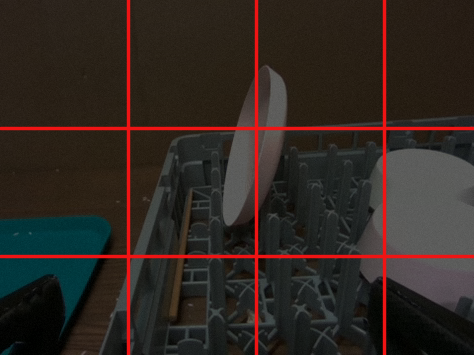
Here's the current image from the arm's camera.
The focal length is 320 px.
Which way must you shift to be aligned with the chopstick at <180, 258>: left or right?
Left.
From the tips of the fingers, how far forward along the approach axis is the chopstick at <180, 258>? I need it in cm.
Approx. 21.0 centimeters.
